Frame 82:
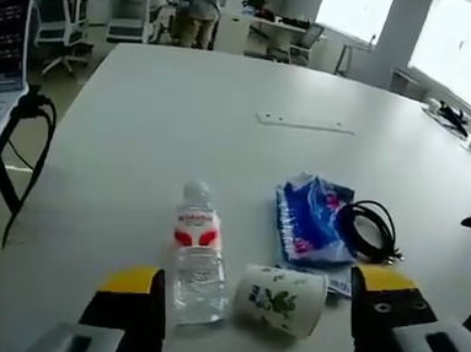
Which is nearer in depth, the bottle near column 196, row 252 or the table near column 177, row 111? bottle
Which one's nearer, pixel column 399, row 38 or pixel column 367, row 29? pixel column 399, row 38
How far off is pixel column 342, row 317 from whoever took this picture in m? 0.262
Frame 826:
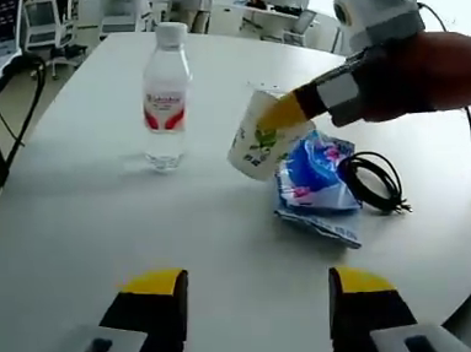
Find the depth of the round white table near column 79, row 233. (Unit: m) 0.230
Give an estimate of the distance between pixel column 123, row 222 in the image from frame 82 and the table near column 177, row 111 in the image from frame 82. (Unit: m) 0.321
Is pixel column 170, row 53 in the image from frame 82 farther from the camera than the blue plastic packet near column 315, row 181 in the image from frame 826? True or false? true
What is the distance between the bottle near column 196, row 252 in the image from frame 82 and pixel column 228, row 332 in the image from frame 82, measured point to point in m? 0.093
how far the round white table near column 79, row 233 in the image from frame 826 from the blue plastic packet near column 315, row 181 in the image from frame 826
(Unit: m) 0.274
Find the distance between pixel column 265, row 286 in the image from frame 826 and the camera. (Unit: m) 0.225
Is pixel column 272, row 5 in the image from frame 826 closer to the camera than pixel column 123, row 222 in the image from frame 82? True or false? false
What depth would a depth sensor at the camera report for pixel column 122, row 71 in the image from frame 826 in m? 0.557
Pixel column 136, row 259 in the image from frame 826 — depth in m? 0.225
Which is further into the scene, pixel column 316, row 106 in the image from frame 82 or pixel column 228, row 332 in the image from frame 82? pixel column 316, row 106 in the image from frame 82
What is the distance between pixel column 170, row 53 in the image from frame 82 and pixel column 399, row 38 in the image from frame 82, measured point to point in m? 2.974
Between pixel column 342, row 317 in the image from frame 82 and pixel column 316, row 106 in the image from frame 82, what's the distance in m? 0.662
